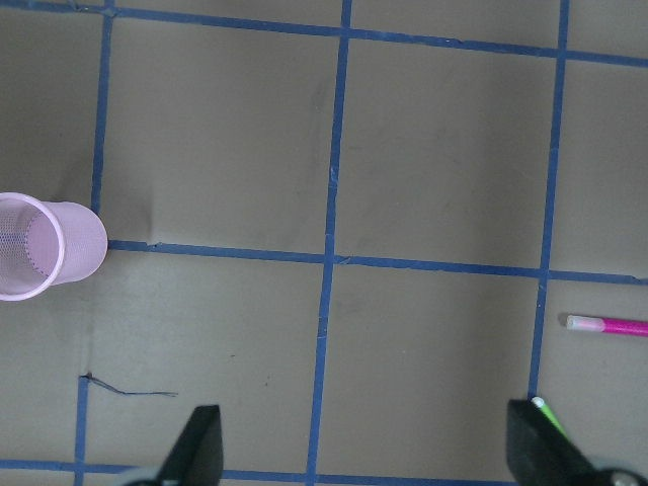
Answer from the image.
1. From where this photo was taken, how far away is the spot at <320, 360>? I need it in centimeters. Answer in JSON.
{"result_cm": 50.9}
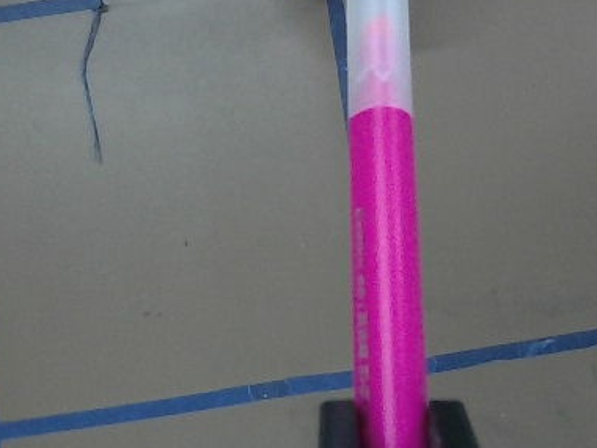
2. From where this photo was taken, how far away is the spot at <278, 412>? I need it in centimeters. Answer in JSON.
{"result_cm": 44.2}
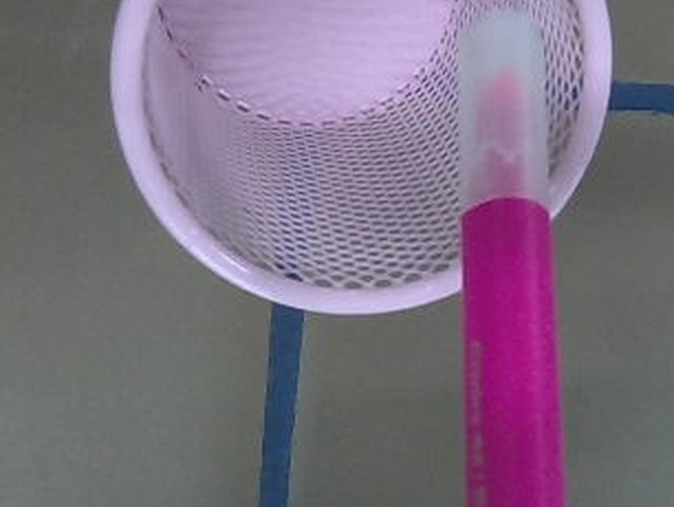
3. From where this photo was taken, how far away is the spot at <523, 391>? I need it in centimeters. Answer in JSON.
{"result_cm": 15.3}
